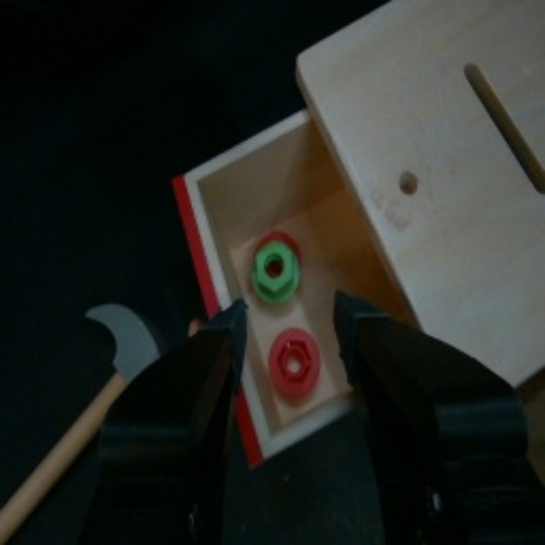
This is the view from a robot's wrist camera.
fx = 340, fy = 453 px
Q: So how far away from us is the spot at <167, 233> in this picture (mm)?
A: About 235 mm.
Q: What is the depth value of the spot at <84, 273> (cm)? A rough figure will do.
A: Roughly 23 cm.
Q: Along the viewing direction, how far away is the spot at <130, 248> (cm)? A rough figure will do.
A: I'd estimate 23 cm.
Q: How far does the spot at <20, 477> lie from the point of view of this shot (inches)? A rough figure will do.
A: 8 in, roughly.
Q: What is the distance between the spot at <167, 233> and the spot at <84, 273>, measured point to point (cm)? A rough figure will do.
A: About 6 cm apart.
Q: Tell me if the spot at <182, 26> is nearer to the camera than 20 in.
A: yes
